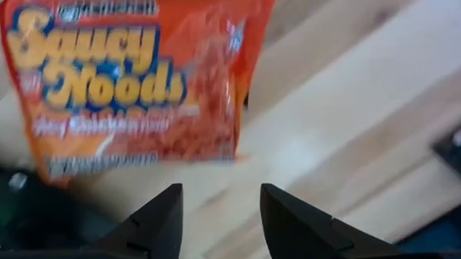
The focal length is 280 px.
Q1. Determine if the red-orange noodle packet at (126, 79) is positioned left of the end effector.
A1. Yes

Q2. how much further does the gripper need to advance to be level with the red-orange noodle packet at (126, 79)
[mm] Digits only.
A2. 50

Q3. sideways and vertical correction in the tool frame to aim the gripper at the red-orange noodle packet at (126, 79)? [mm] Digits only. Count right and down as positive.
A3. -47, -41

